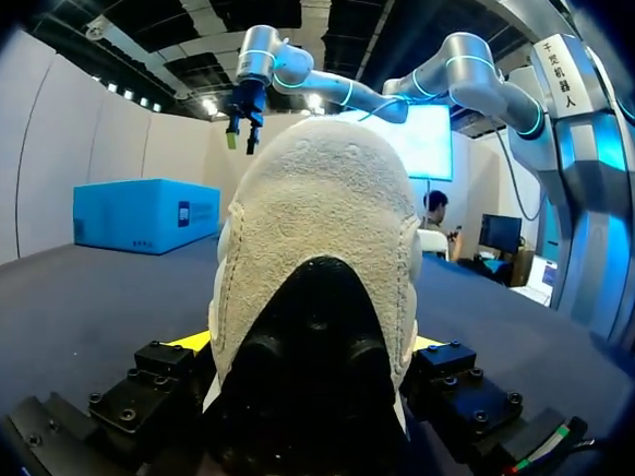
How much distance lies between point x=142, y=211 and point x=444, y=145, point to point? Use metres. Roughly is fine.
1.9 meters.
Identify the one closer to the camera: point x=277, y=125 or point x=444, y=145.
Point x=444, y=145.
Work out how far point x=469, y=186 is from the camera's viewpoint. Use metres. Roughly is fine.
2.1 meters.
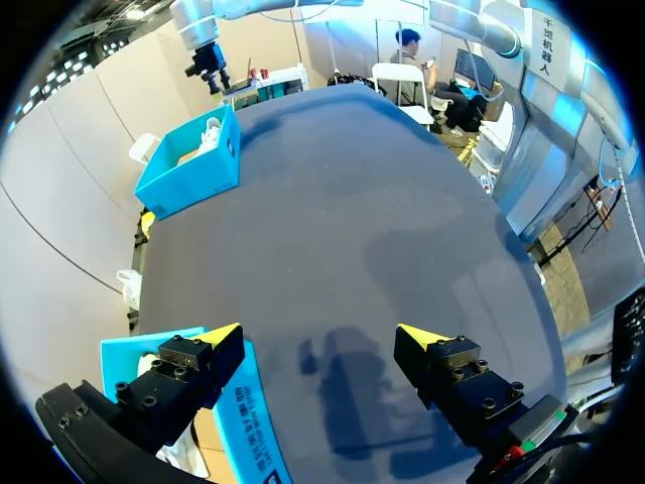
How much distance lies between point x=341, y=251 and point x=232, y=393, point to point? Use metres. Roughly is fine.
0.3 meters.
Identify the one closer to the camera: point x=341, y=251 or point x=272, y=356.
Point x=272, y=356.
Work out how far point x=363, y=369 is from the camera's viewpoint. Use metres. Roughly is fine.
0.3 meters.
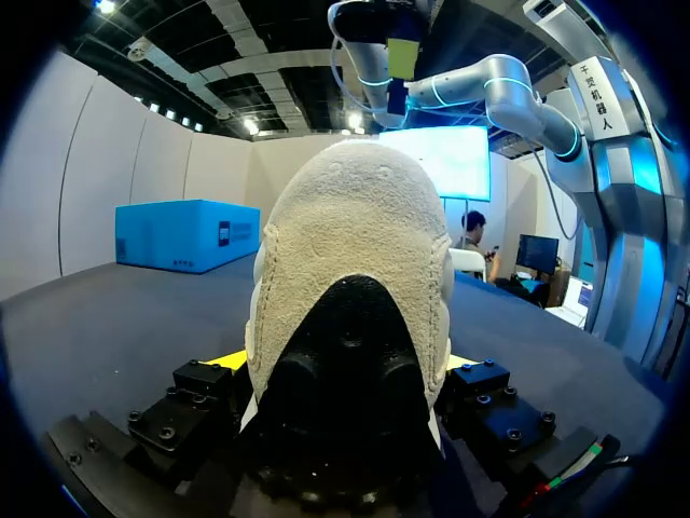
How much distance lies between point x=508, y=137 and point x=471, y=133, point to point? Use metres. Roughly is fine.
3.6 meters.
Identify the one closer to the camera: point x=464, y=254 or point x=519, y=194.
Point x=464, y=254.
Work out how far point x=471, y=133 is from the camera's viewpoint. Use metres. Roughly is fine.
1.4 meters.
